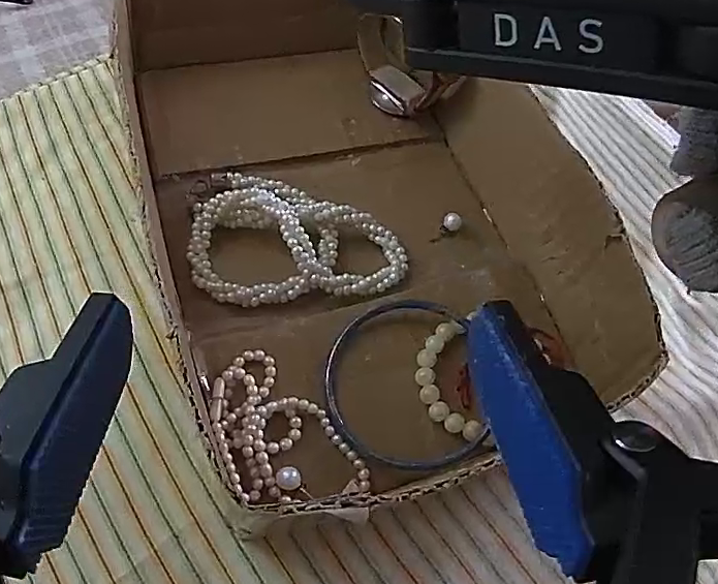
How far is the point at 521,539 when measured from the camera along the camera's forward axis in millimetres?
232

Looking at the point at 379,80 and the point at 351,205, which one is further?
the point at 379,80

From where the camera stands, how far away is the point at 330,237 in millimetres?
274

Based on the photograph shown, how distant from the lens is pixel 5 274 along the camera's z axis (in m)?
0.24

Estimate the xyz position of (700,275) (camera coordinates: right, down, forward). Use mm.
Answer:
(82, 0, 137)

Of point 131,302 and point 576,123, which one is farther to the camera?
point 576,123

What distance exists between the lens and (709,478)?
7.8 centimetres

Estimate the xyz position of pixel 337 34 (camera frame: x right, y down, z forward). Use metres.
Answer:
(-0.011, -0.145, 0.339)

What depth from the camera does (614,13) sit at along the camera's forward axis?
0.09 m

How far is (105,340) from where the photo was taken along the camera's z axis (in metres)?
0.10

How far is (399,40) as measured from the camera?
342 millimetres

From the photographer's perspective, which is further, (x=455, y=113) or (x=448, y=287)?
(x=455, y=113)

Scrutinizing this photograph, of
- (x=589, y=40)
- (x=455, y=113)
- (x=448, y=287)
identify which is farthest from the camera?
(x=455, y=113)

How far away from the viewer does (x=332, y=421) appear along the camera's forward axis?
0.24 m

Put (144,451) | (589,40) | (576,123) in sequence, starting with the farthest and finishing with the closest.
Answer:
1. (576,123)
2. (144,451)
3. (589,40)

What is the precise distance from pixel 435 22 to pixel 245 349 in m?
0.17

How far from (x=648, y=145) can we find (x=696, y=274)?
0.26 metres

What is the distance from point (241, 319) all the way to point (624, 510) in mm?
195

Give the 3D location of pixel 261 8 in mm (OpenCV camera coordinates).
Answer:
(-50, -148, 309)

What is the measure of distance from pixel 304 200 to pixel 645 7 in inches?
8.19

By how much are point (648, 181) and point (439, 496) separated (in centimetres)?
22.5

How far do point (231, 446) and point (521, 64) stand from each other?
0.17 meters

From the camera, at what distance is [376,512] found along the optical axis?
0.23 m
